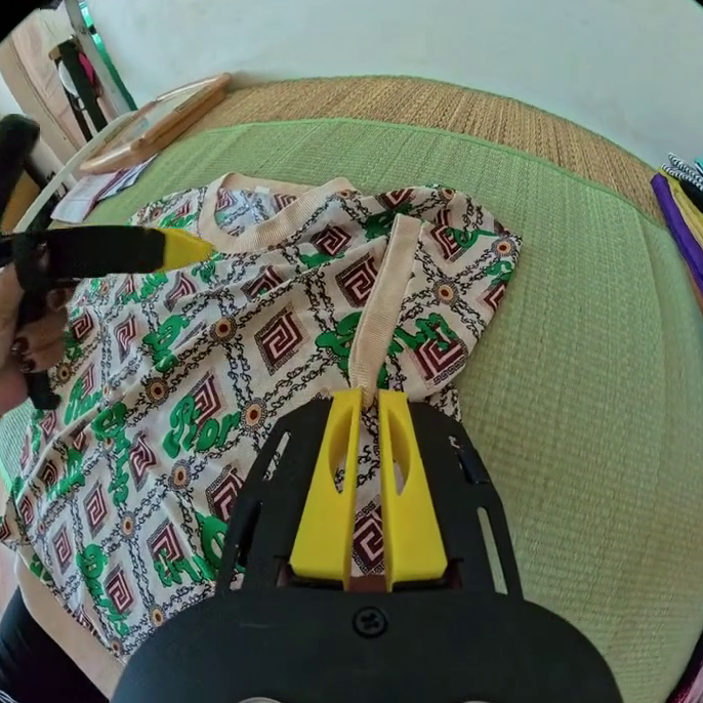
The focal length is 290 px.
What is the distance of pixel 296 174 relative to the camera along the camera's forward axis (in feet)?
1.22

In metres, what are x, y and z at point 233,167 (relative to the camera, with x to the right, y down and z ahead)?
(-0.204, -0.321, 0.427)

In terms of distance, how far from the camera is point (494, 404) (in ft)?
0.67

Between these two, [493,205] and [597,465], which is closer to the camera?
[597,465]

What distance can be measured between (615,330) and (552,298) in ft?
0.25

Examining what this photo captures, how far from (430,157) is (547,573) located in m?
0.48

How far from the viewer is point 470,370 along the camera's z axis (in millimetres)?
217

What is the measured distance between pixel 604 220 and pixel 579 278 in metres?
0.14

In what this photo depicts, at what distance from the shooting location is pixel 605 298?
229mm

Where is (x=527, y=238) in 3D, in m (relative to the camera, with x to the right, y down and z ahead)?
(0.187, -0.131, 0.269)

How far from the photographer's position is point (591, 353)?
0.684 ft

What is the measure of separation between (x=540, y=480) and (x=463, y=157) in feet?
1.33

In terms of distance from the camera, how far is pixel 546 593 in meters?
0.13

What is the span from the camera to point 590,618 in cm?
11.0

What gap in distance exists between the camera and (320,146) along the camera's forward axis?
0.40 metres

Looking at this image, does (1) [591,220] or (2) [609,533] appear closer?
(2) [609,533]

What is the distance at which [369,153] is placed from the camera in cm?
36.2

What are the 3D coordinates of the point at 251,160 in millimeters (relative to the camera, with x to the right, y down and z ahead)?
(-171, -329, 425)

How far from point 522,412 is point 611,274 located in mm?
217

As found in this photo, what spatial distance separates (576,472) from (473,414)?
10.0 centimetres

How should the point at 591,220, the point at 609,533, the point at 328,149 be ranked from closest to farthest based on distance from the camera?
the point at 609,533
the point at 591,220
the point at 328,149

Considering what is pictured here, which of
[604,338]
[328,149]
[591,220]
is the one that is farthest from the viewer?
[328,149]
